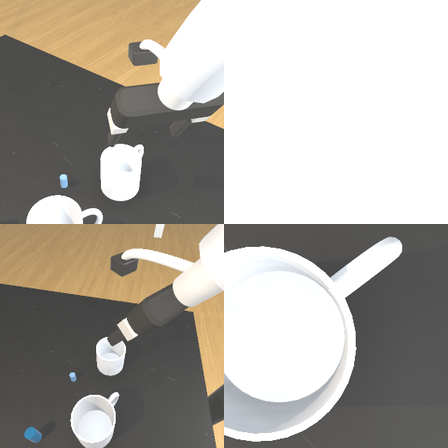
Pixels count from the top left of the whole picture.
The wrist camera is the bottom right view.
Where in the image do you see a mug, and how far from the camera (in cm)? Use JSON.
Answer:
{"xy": [265, 339], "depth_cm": 27.3}

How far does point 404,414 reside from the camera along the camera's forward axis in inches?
11.00

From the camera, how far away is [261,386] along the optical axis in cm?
27.4

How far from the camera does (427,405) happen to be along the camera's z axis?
0.28 meters

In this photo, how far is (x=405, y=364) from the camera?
278mm

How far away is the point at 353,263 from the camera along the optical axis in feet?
0.69

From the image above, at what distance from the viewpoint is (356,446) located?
280 millimetres

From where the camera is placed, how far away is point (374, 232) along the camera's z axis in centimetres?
27.5
